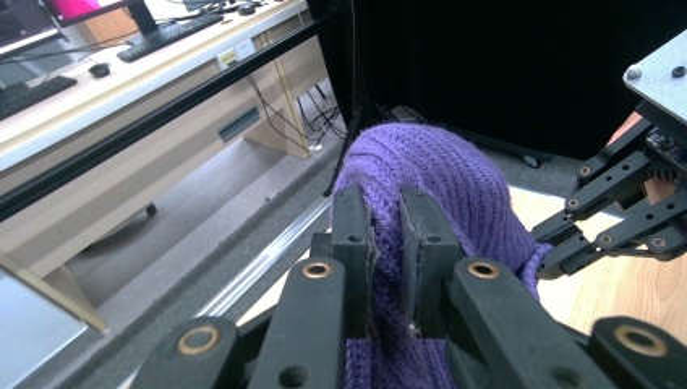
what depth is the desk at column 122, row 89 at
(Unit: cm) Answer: 100.3 cm.
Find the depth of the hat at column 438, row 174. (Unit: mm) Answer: 124 mm.
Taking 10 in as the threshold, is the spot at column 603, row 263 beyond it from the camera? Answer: Yes.
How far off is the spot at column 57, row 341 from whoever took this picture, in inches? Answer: 47.2 in.
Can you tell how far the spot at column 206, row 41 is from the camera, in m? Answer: 1.208 m.
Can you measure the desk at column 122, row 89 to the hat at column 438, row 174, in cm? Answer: 114.4 cm.
